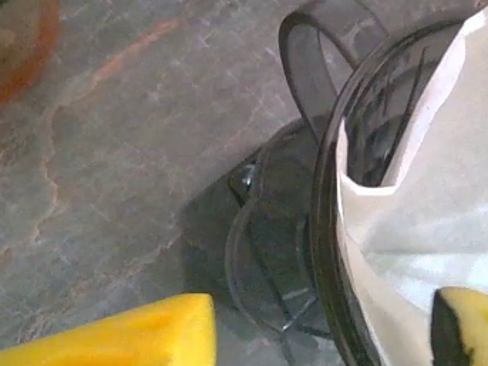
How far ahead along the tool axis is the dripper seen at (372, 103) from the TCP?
about 44 millimetres
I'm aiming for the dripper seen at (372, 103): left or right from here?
right
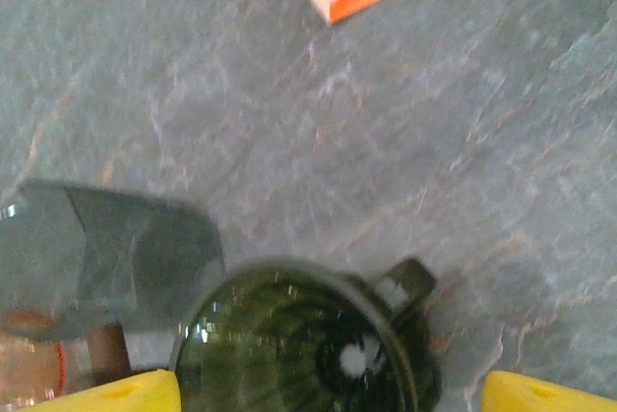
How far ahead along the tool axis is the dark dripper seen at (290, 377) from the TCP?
about 81 millimetres
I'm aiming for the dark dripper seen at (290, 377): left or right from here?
left
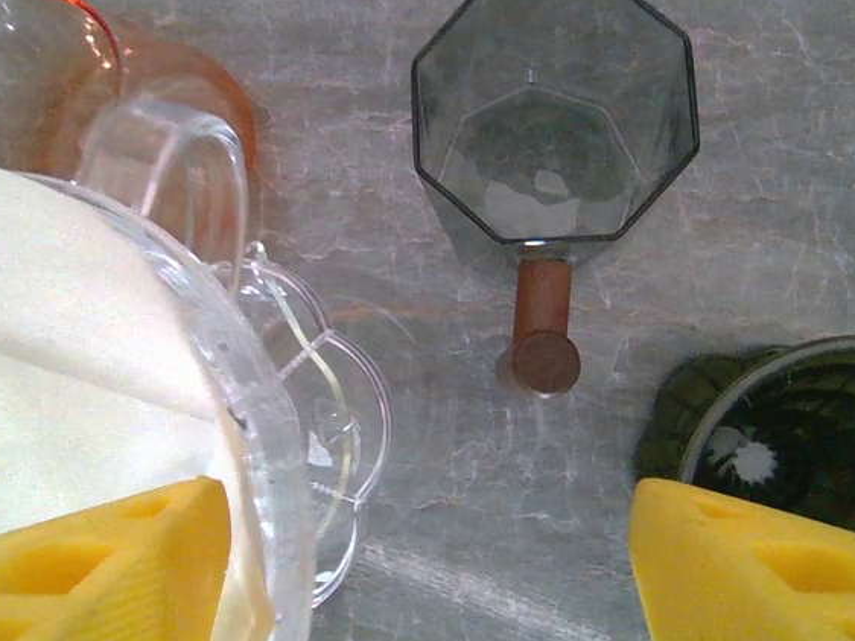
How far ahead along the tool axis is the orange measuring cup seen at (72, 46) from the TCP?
about 254 millimetres
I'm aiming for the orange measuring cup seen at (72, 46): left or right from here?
left
